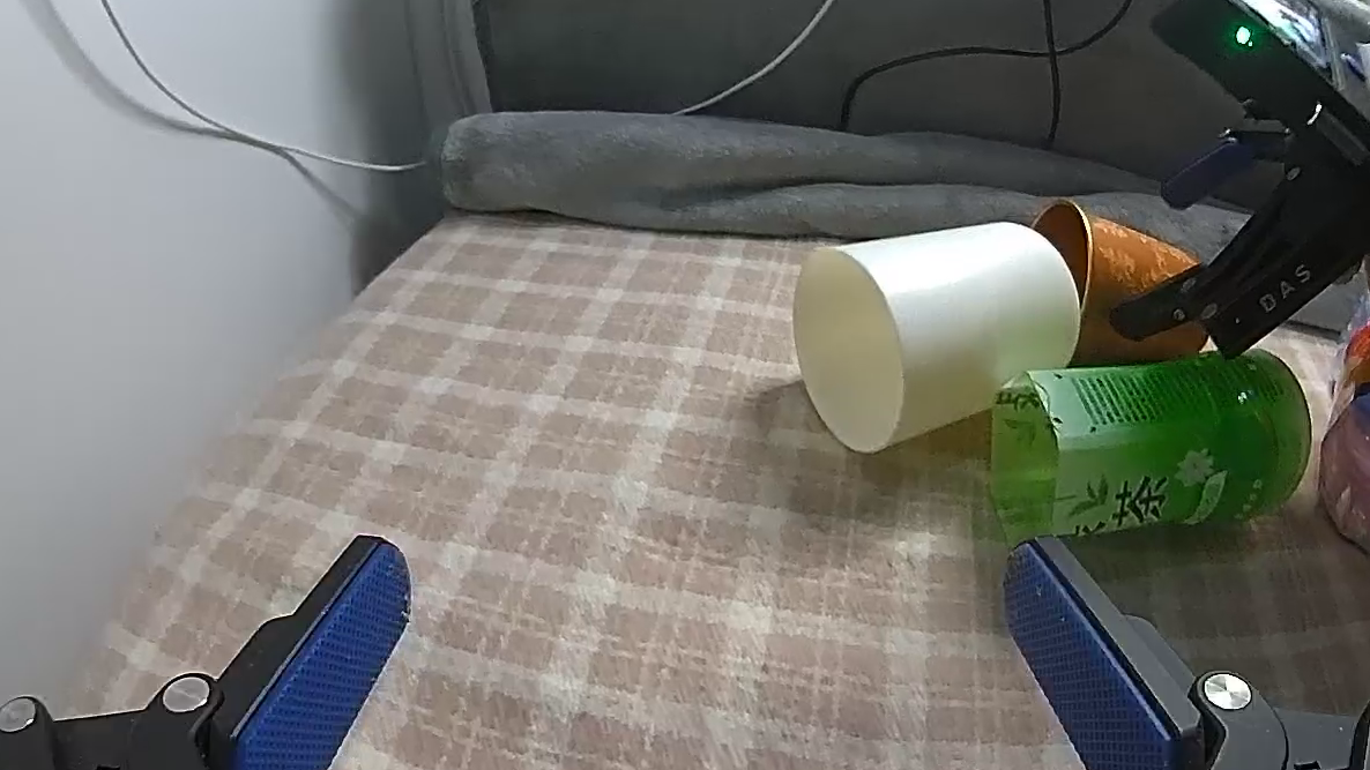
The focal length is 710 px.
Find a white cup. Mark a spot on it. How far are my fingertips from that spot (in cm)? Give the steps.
Where the fingertips would meet: pixel (706, 521), depth ≈ 13.1 cm
White cup: pixel (909, 331), depth ≈ 20.7 cm
Forward = object depth − fingertip depth = 20.7 − 13.1 = 7.6 cm
Right of the fingertips ≈ 6.1 cm
Down from the fingertips ≈ -3.6 cm
Distance = √(forward² + right² + down²) = √(7.6² + 6.1² + (-3.6)²) = 10.4 cm
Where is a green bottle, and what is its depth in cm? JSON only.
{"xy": [1205, 435], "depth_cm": 18.0}
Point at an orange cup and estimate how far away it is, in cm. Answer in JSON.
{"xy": [1115, 263], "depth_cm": 24.9}
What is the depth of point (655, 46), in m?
0.37
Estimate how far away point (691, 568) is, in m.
0.21
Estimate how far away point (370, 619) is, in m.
0.09
